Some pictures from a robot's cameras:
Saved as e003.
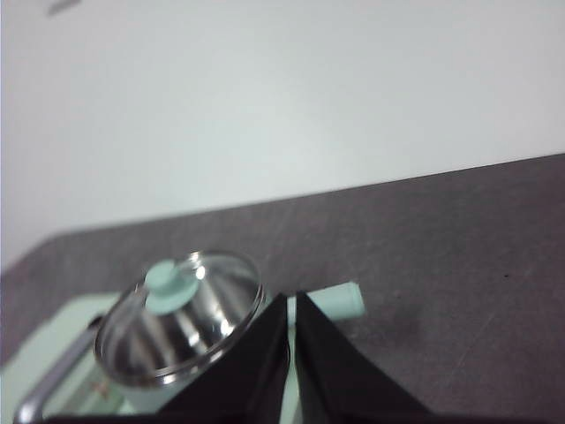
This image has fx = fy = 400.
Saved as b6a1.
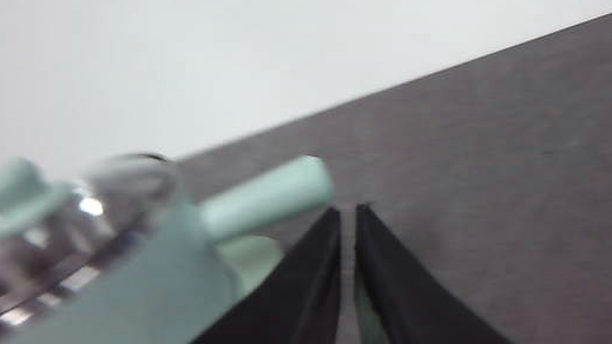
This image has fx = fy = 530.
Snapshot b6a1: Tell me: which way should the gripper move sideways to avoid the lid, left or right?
right
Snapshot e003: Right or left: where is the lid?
left
